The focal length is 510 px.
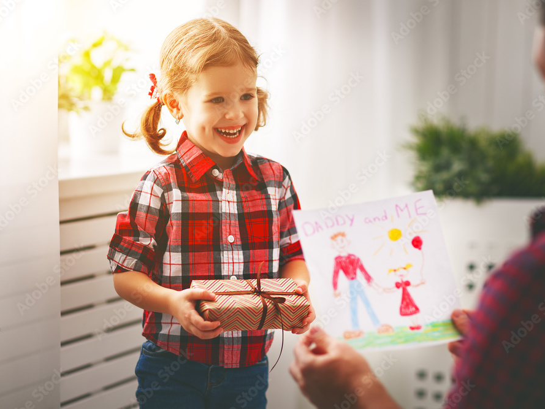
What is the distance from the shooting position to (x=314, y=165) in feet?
4.97

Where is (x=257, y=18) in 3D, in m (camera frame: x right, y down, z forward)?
(-0.04, -0.50, 1.38)

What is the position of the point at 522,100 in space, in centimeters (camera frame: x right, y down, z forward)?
(91, -38, 184)

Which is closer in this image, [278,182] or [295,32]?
[278,182]

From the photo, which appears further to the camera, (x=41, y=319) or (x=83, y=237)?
(x=83, y=237)

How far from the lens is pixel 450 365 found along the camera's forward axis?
1594mm

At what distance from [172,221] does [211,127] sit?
0.19 metres

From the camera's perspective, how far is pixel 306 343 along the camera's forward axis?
2.62 feet

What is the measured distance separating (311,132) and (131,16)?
631mm

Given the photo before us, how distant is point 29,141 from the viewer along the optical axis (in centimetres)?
100

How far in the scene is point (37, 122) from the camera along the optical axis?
101cm

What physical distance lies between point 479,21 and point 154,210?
1488mm

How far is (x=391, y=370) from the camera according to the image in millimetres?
1656

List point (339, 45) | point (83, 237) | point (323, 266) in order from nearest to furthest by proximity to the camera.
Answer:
point (323, 266) → point (83, 237) → point (339, 45)

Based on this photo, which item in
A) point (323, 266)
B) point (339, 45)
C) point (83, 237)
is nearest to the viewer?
point (323, 266)

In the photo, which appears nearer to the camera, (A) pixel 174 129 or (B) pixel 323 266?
(B) pixel 323 266

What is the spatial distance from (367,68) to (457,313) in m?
0.91

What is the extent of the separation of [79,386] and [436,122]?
55.5 inches

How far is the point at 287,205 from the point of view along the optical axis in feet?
3.49

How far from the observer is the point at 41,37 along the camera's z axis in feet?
3.28

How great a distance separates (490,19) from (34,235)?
5.48 feet

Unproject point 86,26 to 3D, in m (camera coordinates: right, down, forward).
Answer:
(-0.56, -0.53, 1.54)

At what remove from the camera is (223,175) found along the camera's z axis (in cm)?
100
